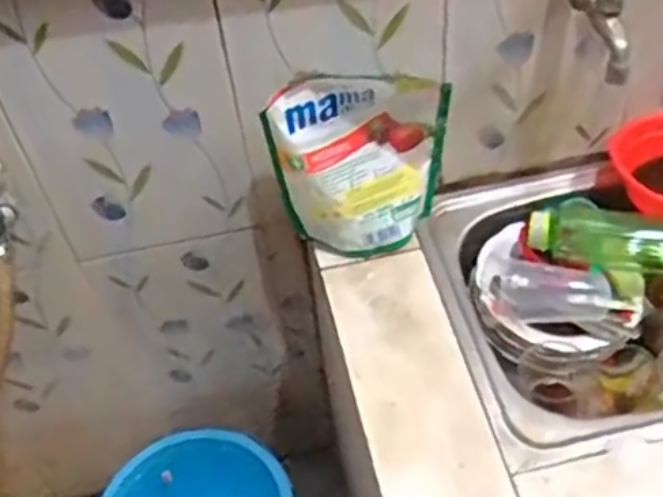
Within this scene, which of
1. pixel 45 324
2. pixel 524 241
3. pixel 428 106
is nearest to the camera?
pixel 428 106

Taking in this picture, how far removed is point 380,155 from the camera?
3.033 ft

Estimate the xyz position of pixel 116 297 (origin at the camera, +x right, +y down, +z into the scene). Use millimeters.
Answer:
(-297, 68, 1102)

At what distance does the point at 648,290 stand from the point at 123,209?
664 mm

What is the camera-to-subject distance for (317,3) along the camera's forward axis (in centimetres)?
83.0

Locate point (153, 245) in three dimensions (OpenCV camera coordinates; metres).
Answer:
(-0.234, -0.003, 1.047)

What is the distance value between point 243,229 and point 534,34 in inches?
17.05

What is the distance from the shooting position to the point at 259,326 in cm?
120.2

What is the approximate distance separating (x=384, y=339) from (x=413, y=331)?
0.034 metres

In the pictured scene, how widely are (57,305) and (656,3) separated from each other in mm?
860

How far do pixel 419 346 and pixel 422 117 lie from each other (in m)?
0.256

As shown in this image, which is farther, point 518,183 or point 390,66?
point 518,183

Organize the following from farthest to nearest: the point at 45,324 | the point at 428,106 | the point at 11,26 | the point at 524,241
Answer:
the point at 45,324 → the point at 524,241 → the point at 428,106 → the point at 11,26

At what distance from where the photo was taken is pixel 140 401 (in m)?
1.313

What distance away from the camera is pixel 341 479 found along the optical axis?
55.10 inches

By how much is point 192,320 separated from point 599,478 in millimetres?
606

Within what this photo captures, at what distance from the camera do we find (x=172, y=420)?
52.94 inches

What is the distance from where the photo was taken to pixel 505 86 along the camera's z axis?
0.961m

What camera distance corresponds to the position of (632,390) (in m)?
0.944

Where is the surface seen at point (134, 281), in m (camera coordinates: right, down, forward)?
(-0.268, 0.044, 1.084)

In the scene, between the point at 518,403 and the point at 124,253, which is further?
the point at 124,253

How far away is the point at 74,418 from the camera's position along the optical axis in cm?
131.4

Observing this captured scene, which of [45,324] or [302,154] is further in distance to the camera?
[45,324]
